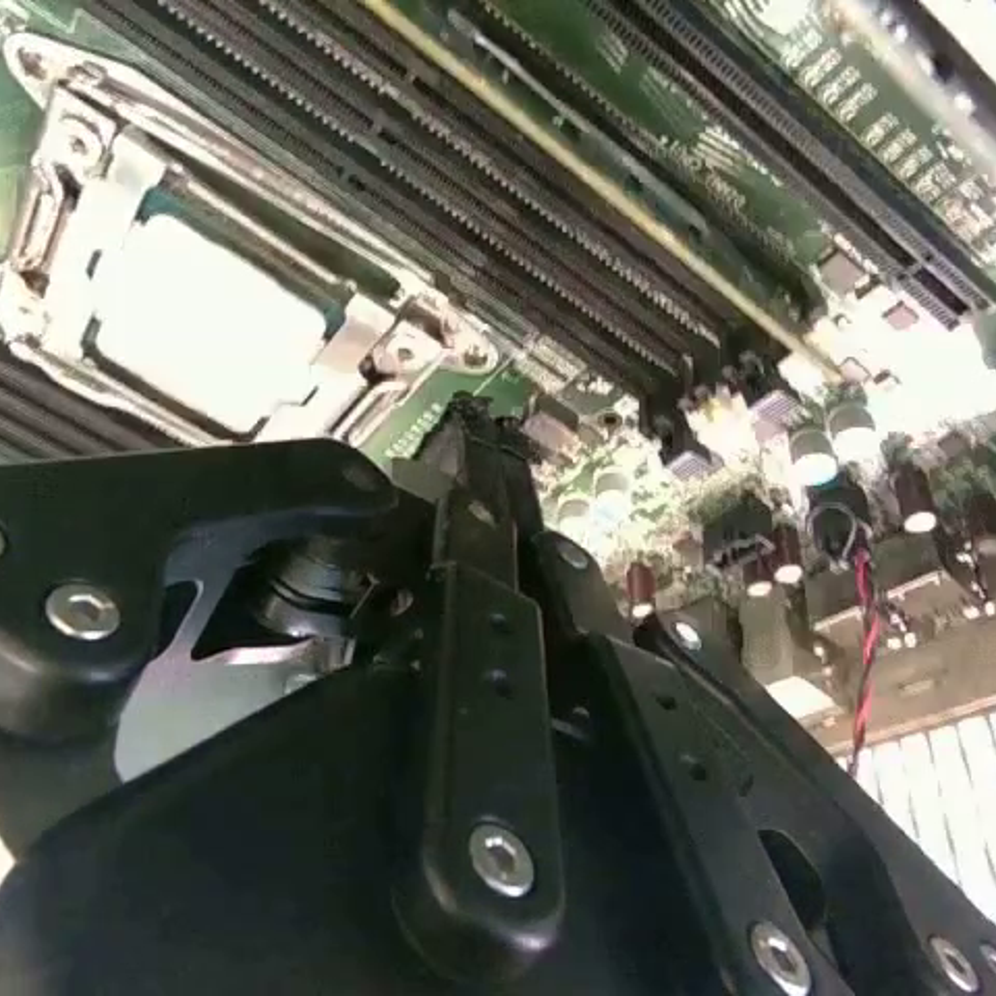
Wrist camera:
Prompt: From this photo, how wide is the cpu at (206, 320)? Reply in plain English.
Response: The span of the cpu at (206, 320) from edge to edge is 4.4 centimeters.

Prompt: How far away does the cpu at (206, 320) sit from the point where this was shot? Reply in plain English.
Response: In camera coordinates, the cpu at (206, 320) has a depth of 16.4 centimeters.

